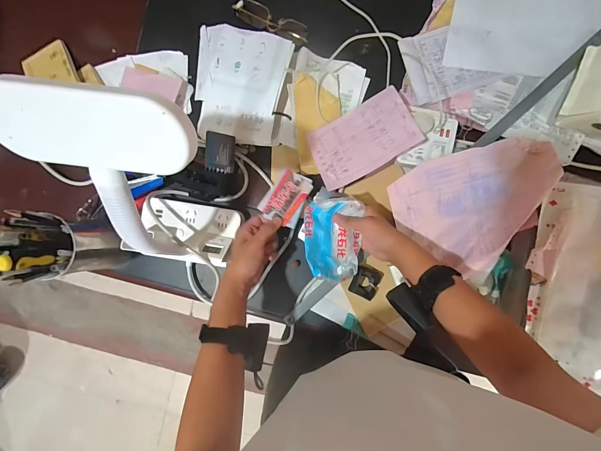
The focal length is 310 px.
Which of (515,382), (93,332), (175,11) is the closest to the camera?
(515,382)

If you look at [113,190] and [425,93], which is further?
[425,93]

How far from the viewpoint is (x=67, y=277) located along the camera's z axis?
1349mm

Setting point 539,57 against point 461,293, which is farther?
point 539,57

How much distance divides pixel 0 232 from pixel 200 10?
468mm

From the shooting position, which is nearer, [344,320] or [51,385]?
[344,320]

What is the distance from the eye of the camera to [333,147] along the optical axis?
1.739 feet

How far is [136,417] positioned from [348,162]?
56.87 inches

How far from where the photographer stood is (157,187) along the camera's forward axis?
1.872ft

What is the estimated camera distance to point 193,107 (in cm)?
58.7

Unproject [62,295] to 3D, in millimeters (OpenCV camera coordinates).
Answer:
(-950, 286, 1303)

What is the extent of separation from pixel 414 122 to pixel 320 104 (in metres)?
0.168

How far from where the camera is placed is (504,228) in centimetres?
45.8

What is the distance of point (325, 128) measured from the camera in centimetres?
54.1

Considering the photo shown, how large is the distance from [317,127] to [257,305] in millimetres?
338

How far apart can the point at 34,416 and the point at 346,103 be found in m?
1.708

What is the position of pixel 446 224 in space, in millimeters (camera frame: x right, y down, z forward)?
(245, -1, 495)

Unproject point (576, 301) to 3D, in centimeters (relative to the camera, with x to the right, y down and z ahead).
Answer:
(42.8, 11.7, 43.8)

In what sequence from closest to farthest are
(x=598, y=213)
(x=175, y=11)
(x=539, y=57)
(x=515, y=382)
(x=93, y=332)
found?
(x=515, y=382)
(x=598, y=213)
(x=539, y=57)
(x=175, y=11)
(x=93, y=332)

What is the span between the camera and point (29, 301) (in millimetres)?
1281

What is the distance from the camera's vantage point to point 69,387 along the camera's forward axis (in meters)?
1.324

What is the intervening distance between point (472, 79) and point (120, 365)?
1.523m

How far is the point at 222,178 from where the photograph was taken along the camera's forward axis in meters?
0.573
